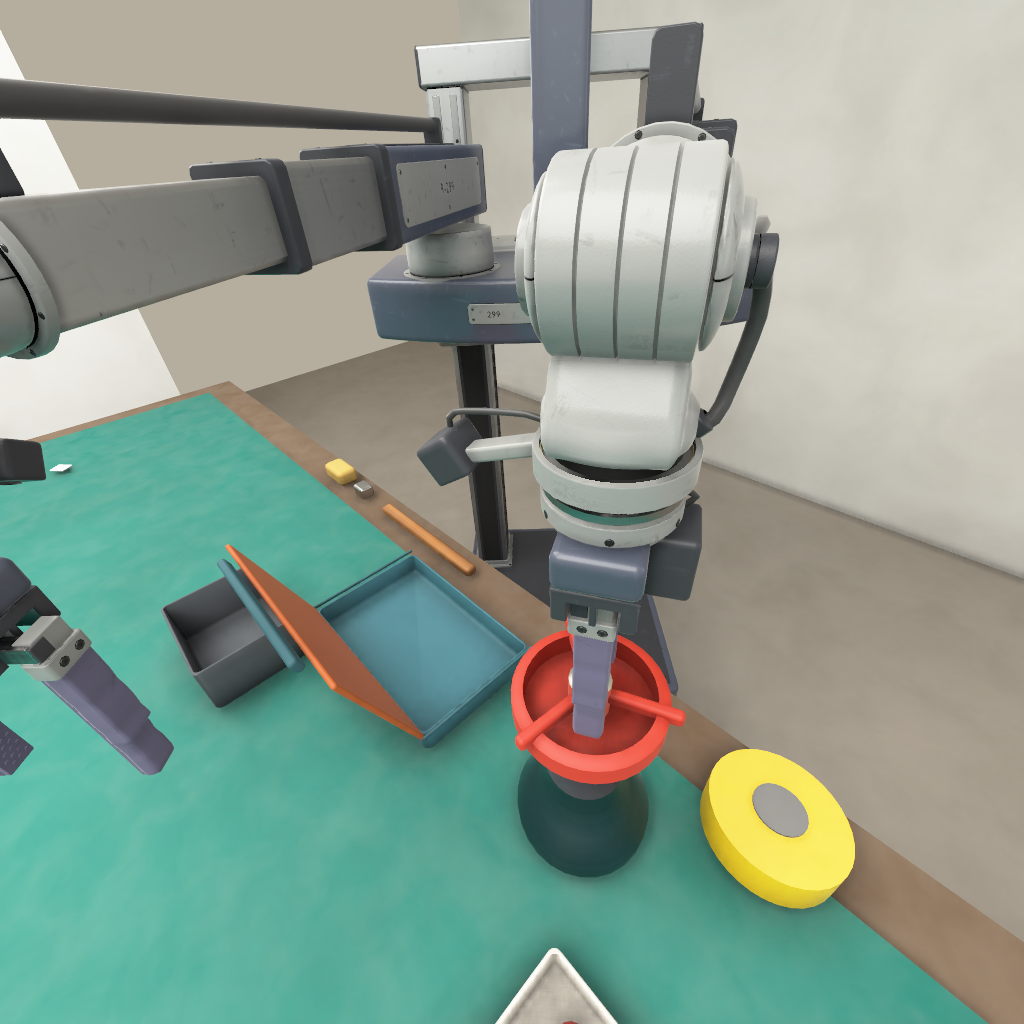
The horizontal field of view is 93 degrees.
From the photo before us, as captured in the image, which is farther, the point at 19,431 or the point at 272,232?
the point at 19,431

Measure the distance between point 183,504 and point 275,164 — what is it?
26.41 inches

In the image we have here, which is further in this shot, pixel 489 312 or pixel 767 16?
pixel 767 16

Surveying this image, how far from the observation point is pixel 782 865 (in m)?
0.345

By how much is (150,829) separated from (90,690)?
282 mm

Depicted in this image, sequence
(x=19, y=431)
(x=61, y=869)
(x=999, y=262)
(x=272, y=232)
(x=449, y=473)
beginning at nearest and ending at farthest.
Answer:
(x=449, y=473) < (x=272, y=232) < (x=61, y=869) < (x=999, y=262) < (x=19, y=431)

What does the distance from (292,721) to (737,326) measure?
195.0cm

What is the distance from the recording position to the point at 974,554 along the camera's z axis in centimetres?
160.8

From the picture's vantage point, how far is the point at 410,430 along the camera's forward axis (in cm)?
261.7

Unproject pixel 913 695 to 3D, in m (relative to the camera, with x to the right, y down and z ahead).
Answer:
(1.039, 0.475, 1.246)

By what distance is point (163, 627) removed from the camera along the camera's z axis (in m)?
0.604

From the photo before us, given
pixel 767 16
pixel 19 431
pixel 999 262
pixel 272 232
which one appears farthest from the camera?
pixel 19 431

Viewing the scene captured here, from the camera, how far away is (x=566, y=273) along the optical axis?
139mm

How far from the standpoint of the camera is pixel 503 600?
62.0cm

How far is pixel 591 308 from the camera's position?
14.4cm

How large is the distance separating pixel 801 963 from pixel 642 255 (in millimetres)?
456

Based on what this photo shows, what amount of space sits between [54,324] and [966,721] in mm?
1749

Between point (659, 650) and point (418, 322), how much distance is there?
33.35 inches

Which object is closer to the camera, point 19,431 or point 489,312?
point 489,312

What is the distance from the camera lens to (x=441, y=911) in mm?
362

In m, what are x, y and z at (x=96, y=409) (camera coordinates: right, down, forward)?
(-1.398, -0.345, 1.620)

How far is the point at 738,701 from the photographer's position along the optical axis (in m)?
1.259

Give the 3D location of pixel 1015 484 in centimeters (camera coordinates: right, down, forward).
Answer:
(151.9, -8.3, 145.3)
